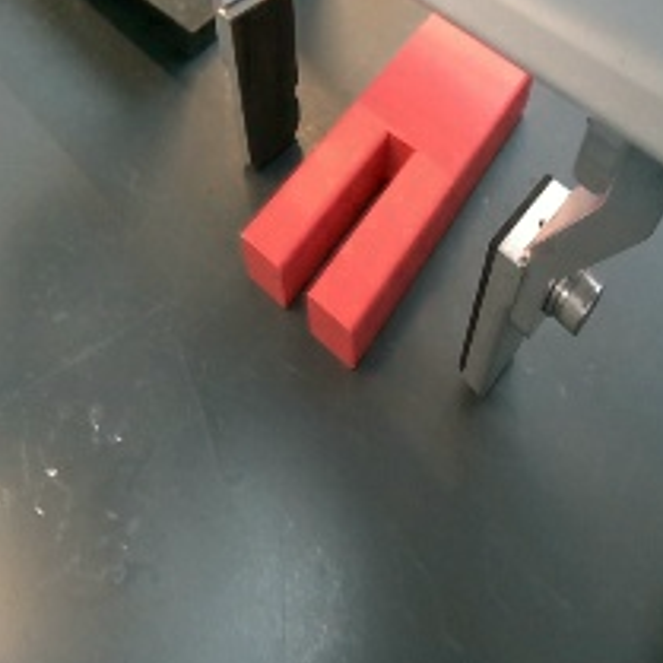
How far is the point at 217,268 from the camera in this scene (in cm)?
15.3

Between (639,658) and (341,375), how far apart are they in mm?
84

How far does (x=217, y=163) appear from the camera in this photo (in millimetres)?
171

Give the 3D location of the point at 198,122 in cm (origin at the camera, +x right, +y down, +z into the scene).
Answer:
(-4.8, -5.7, 18.0)

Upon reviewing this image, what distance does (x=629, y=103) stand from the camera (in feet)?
0.202

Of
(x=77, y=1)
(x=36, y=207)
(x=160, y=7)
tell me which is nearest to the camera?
(x=36, y=207)

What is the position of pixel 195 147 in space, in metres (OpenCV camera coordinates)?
(-0.048, -0.049, 0.175)

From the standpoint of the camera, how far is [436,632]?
0.110m

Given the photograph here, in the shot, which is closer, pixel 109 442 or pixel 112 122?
pixel 109 442

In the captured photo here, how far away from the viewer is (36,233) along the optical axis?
0.162 m

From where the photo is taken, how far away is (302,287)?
5.84 inches

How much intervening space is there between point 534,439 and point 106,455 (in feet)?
0.366

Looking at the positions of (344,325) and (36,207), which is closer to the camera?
(344,325)

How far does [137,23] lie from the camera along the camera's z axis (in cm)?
20.5

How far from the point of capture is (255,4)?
0.488 feet

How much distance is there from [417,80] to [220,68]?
7.9 cm

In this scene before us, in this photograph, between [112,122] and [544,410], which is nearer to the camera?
[544,410]

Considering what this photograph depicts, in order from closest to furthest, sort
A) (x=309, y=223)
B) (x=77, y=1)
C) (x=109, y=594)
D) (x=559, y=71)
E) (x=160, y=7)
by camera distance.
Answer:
(x=559, y=71) → (x=109, y=594) → (x=309, y=223) → (x=160, y=7) → (x=77, y=1)

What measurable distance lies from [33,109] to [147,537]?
0.137 m

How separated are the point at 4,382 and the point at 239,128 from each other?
0.305ft

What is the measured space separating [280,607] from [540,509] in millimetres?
65

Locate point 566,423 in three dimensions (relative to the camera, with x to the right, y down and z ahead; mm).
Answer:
(62, 18, 128)

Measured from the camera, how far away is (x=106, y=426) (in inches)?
5.26
